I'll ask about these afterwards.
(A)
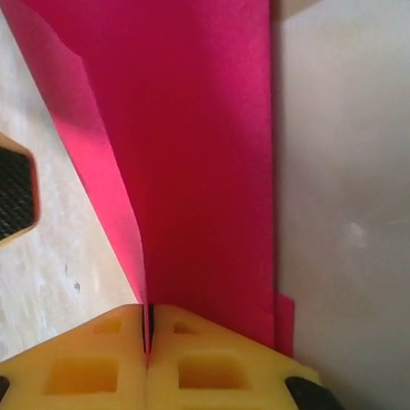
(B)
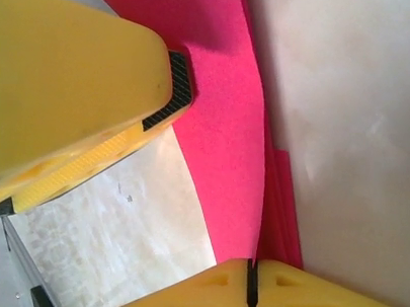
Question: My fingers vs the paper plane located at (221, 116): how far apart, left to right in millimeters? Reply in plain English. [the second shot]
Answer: Best guess: 8 millimetres to the left.

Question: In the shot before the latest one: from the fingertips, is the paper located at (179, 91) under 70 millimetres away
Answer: Yes.

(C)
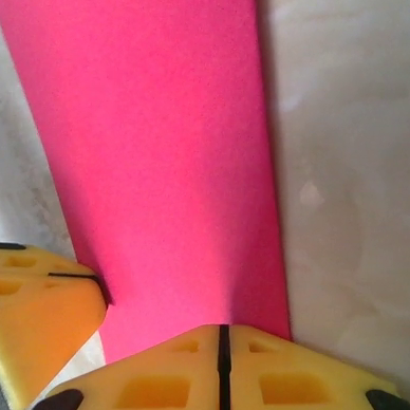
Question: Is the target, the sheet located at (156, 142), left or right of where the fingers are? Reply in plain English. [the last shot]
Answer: left

